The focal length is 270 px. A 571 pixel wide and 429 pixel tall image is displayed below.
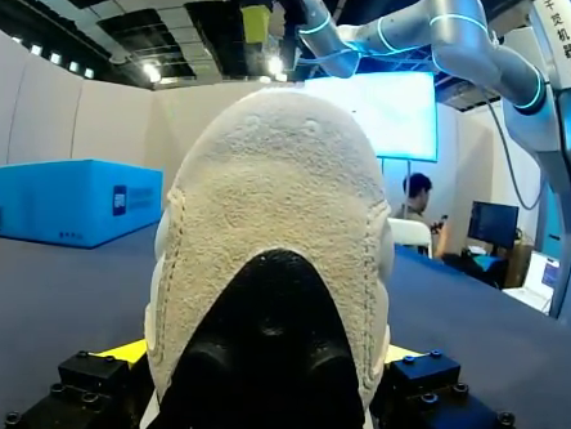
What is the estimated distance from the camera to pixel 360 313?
2.72 inches

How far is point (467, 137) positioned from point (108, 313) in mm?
2992

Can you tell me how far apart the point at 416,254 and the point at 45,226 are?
0.732m

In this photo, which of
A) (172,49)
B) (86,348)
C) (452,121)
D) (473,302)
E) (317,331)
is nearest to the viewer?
(317,331)

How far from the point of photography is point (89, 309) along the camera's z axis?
172mm

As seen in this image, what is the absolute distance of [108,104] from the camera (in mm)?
2091

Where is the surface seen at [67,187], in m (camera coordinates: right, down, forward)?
(-0.340, -0.051, 0.326)

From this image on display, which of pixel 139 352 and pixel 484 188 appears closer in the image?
pixel 139 352

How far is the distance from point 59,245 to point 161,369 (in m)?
0.430

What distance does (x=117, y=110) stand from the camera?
218.3 centimetres

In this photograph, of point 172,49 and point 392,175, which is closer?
point 392,175

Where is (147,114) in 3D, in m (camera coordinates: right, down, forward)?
(-1.422, -1.091, 2.465)

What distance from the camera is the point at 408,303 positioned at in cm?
26.9

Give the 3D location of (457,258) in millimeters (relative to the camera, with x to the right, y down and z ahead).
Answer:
(1494, 340, 1993)

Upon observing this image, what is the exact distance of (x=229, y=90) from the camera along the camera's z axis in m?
2.404

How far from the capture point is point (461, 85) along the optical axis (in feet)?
12.577

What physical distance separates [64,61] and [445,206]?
6.421 m

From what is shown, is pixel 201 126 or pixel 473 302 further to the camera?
pixel 201 126

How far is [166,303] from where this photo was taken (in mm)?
66

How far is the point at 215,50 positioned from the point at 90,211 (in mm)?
5658

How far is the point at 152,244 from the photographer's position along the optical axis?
1.411 feet

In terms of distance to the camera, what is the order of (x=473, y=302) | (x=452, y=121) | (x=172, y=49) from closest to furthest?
(x=473, y=302) < (x=452, y=121) < (x=172, y=49)

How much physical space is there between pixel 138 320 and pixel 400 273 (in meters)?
0.363
